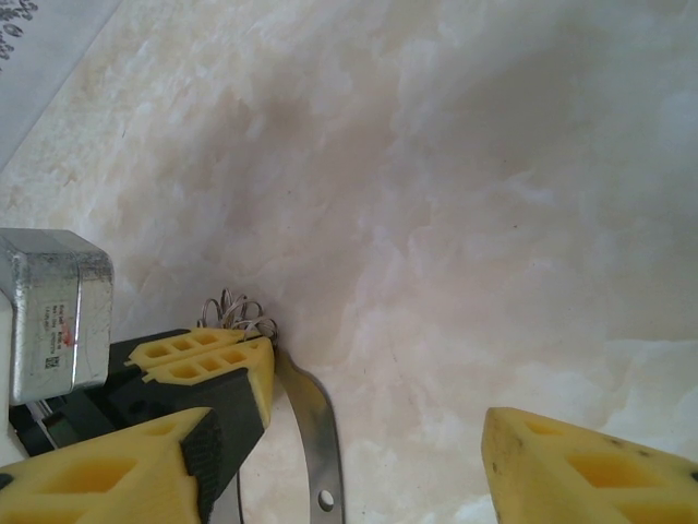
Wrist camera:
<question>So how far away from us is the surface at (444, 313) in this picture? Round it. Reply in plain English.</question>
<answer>From the lens, the surface at (444, 313) is about 7 inches away.</answer>
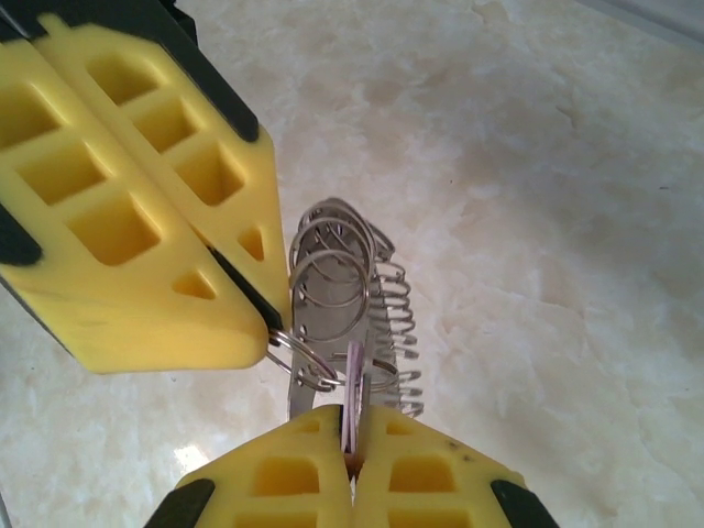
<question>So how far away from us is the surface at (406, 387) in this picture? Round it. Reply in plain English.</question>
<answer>From the lens, the surface at (406, 387) is about 13 inches away.</answer>
